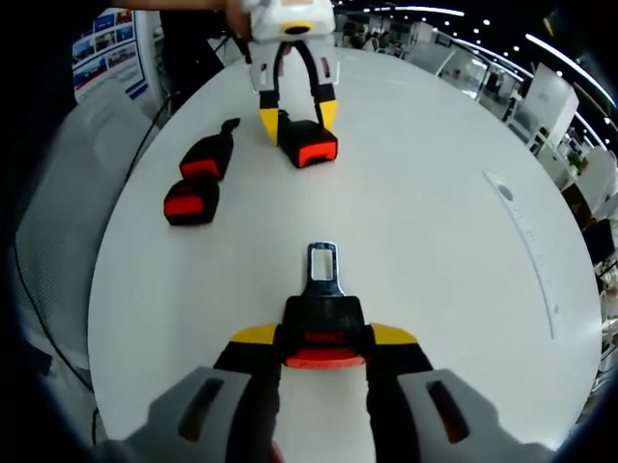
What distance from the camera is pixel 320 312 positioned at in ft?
0.39

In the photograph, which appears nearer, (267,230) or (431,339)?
(431,339)

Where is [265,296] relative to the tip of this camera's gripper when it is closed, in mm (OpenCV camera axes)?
(-41, -17, 16)

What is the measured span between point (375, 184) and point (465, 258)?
0.407 ft

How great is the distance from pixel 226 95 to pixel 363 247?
0.46 meters

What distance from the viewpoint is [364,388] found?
109 millimetres

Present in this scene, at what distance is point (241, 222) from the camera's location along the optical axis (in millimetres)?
174

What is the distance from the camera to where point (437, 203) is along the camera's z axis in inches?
7.88

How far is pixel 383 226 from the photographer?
17.9 centimetres

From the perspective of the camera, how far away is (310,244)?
0.527ft

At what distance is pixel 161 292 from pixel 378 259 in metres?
0.19

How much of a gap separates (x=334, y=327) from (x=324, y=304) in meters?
0.02

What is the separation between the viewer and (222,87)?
0.40m

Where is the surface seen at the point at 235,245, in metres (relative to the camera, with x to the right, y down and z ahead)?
(-0.068, 0.008, 0.162)

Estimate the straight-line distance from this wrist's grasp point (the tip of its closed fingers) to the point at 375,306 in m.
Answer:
0.04

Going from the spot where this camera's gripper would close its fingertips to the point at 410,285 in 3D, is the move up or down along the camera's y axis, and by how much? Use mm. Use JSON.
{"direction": "up", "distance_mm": 22}

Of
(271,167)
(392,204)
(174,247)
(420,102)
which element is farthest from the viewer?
(420,102)

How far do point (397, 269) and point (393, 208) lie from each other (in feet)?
0.21

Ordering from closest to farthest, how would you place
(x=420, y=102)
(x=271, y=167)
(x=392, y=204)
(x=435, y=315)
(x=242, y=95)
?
(x=435, y=315) < (x=392, y=204) < (x=271, y=167) < (x=242, y=95) < (x=420, y=102)

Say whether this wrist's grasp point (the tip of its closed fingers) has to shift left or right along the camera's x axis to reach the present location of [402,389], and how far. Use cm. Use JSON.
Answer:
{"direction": "right", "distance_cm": 2.5}

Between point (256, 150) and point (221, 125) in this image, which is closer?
point (256, 150)

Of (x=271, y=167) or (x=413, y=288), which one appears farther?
(x=271, y=167)

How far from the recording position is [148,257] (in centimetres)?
14.9

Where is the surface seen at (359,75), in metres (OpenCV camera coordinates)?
(0.134, -0.497, 0.477)

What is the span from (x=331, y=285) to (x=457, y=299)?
115 millimetres

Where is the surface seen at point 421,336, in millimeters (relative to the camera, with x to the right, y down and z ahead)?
(81, 77, 128)

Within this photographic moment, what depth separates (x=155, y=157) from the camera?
0.761 feet
